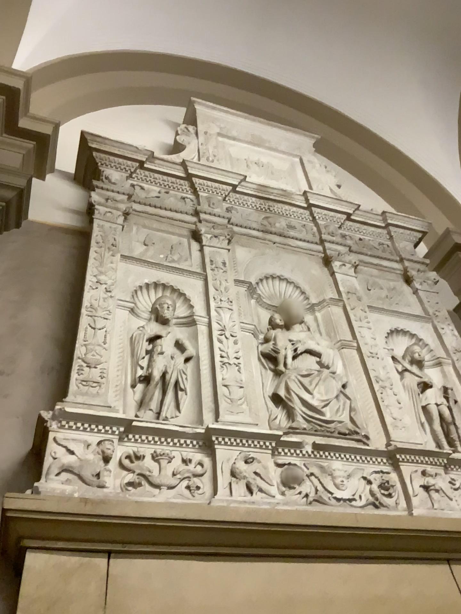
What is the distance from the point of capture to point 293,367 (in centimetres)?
233

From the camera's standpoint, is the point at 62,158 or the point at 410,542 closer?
the point at 410,542

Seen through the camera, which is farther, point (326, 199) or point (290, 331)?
point (326, 199)

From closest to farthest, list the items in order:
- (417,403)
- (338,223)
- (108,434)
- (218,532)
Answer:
1. (218,532)
2. (108,434)
3. (417,403)
4. (338,223)

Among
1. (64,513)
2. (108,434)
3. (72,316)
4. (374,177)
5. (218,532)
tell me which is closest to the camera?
(64,513)

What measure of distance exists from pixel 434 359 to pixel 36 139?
2.41 meters

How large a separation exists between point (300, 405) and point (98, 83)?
2.70 metres

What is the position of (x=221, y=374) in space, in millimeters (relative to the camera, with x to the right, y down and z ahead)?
(-44, 286, 2148)

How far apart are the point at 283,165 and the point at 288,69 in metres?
1.25

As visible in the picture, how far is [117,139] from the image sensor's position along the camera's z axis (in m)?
3.07

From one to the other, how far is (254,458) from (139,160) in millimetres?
1848

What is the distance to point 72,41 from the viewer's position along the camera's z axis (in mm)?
3369

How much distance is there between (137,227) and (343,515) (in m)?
1.70

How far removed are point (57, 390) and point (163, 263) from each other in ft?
2.75

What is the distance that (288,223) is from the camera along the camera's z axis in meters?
3.17

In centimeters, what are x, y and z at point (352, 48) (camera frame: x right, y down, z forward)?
(99, -210, 421)

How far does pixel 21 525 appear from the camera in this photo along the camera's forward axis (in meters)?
1.41

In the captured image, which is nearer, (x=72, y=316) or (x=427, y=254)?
(x=72, y=316)

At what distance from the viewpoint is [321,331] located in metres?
2.63

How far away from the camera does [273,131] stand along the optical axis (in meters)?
3.84

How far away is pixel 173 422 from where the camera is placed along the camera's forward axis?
1931 mm

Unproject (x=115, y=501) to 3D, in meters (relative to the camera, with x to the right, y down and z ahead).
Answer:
(-0.34, 0.58, 1.52)

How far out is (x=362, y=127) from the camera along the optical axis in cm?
434
